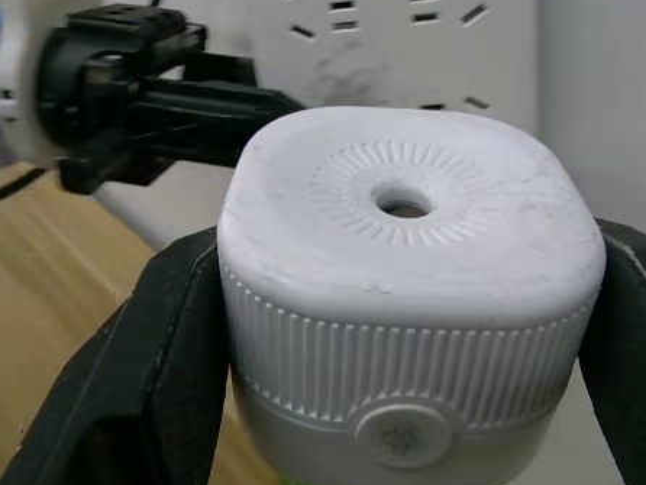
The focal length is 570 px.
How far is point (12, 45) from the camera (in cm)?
17.9
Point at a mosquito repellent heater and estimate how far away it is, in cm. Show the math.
Position in the image: (409, 272)
Opposite edges: (223, 294), (591, 311)
Span in pixels = √((591 - 223)² + (311 - 294)²) = 368 px
Physical span ≈ 4.9 cm
Depth = focal length · physical span / span in pixels = 570 · 4.9 / 368 = 7.6 cm
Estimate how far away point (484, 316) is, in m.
0.068
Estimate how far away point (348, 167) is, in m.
0.096
